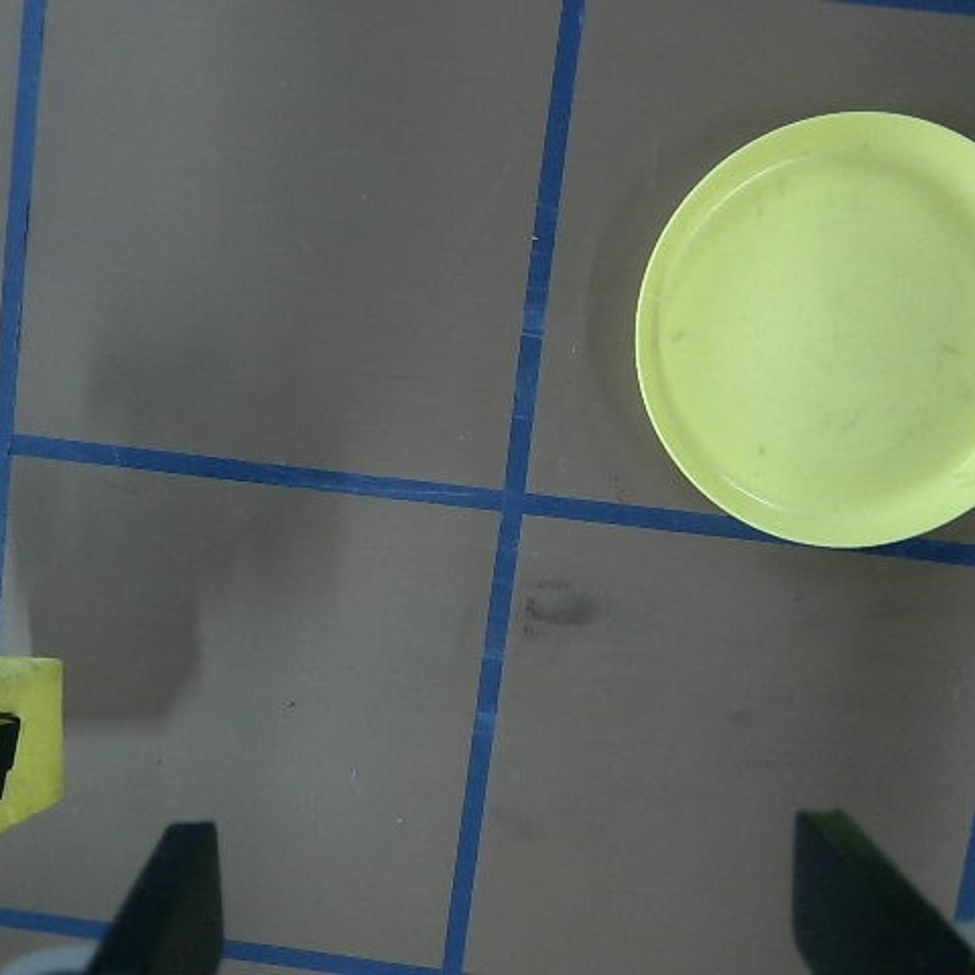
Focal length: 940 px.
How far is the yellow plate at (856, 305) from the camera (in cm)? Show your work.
True span ≈ 18.5 cm
Opposite edges: (853, 114), (853, 545)
Apparent span = 545 - 114 = 431 px
Distance = focal length · true span / apparent span = 940 · 18.5 / 431 = 40.3 cm
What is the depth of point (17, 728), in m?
0.34
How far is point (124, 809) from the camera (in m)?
0.46
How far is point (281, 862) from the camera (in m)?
0.46
